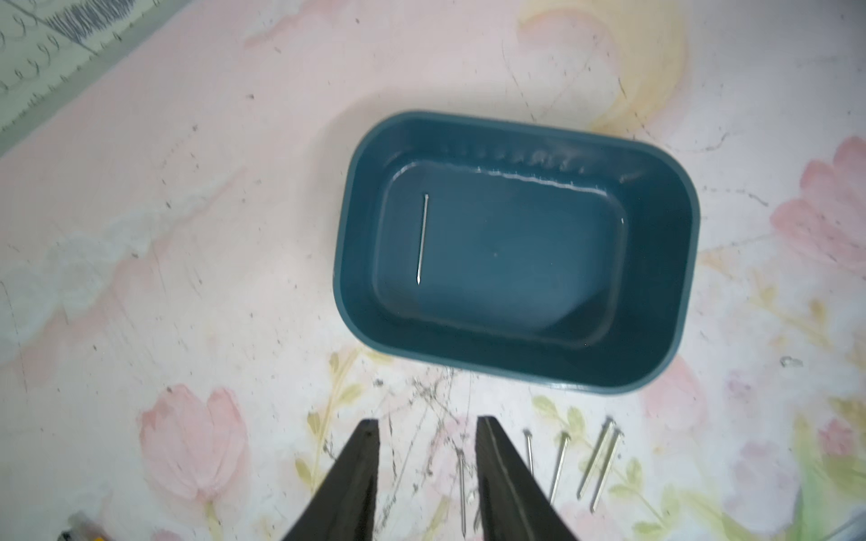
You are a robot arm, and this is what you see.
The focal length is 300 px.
Input: Can u tell how long the teal storage box @ (358,243) is
Measure in centimeters. Round it. Just the number.
Output: 24
Input: Range to the teal storage box @ (358,243), in centimeters? Round it. Just the number.
Output: 24
